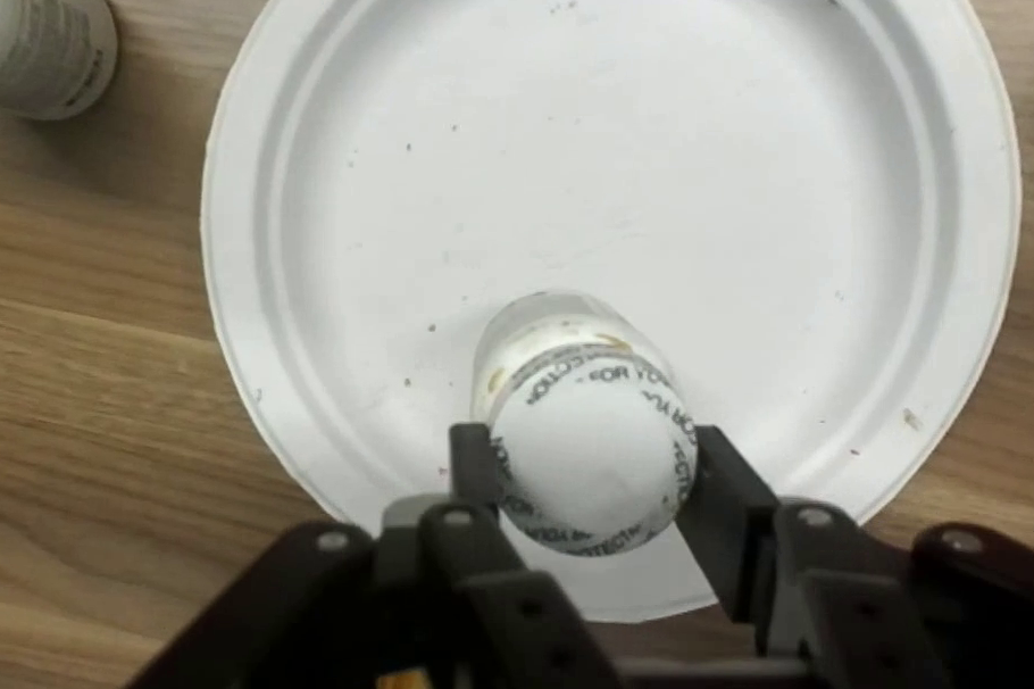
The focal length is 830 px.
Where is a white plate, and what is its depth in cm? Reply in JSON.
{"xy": [688, 133], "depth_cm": 24.0}
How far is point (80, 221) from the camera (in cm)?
26.6
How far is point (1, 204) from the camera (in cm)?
26.8
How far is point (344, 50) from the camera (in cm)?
23.7
